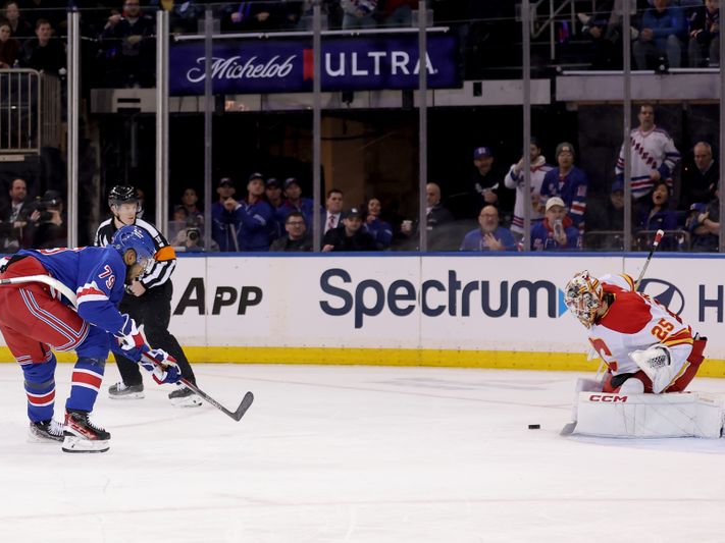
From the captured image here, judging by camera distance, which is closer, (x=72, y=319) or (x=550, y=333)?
(x=72, y=319)

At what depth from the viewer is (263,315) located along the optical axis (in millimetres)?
20032

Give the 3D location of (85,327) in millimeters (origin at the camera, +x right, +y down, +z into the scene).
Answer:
(-1126, 228, 11549)

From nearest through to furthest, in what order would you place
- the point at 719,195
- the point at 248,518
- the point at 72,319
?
the point at 248,518
the point at 72,319
the point at 719,195

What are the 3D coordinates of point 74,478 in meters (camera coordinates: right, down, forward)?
(-1.04, 0.75, 10.26)

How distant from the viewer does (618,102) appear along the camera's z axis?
18997mm

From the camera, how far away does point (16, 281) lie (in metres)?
11.3

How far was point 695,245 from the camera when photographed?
18.5m

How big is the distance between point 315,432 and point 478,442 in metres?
0.95

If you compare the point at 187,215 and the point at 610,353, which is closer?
the point at 610,353

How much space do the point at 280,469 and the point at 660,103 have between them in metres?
8.55

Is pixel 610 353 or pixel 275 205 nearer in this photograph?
pixel 610 353

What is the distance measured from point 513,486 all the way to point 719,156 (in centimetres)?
877

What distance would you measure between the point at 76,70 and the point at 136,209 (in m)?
5.71

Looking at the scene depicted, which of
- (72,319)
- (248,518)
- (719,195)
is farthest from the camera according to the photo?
(719,195)

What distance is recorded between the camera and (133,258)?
37.7ft

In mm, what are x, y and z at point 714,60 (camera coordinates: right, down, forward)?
(2293, -1376, 18543)

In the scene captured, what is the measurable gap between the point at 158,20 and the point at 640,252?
13.3 feet

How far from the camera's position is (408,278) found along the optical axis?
1969cm

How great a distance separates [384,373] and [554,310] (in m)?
1.25

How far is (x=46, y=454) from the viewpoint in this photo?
1149cm

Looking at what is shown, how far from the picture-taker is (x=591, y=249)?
62.5 ft

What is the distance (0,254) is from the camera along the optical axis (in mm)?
20332
